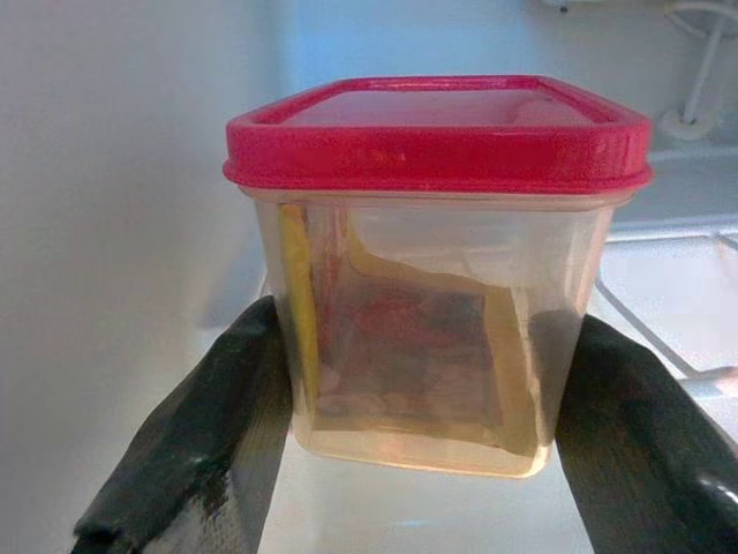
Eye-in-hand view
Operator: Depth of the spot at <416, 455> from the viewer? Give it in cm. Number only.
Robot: 9.7
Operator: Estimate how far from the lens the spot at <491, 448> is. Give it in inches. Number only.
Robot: 3.6
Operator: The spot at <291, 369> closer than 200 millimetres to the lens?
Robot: yep
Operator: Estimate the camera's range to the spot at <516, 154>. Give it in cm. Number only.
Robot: 5.7
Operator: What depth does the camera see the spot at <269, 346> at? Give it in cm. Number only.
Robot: 7.9
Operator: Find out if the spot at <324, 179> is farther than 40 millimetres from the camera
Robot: yep
